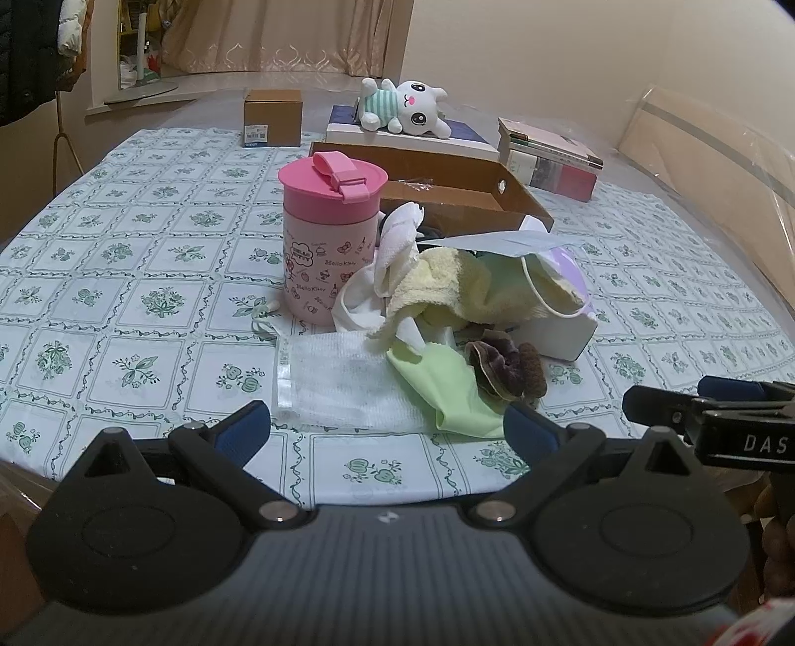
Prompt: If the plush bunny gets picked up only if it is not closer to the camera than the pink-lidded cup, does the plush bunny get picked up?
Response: Yes

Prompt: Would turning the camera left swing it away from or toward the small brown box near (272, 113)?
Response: Toward

